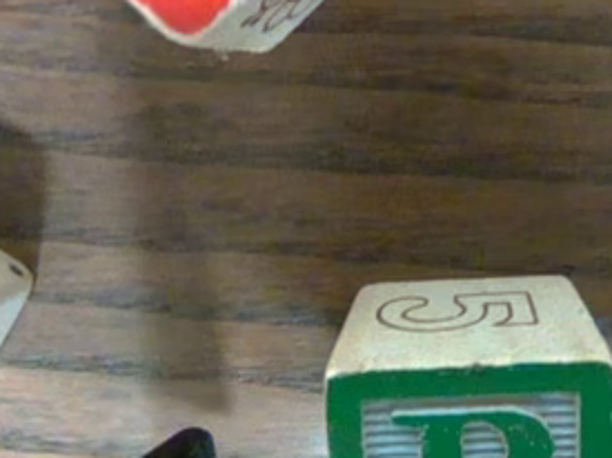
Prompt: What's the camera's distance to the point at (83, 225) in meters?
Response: It's 0.108 meters away.

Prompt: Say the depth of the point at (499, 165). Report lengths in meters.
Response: Depth: 0.095 meters.

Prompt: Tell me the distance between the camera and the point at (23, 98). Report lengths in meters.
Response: Approximately 0.105 meters.

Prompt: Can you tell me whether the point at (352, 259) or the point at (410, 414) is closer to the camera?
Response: The point at (410, 414) is closer to the camera.

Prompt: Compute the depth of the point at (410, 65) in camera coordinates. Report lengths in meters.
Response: Roughly 0.094 meters from the viewpoint.

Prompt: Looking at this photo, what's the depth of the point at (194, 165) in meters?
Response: The depth is 0.103 meters.

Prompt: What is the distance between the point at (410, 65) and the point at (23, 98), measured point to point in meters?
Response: I get 0.052 meters.

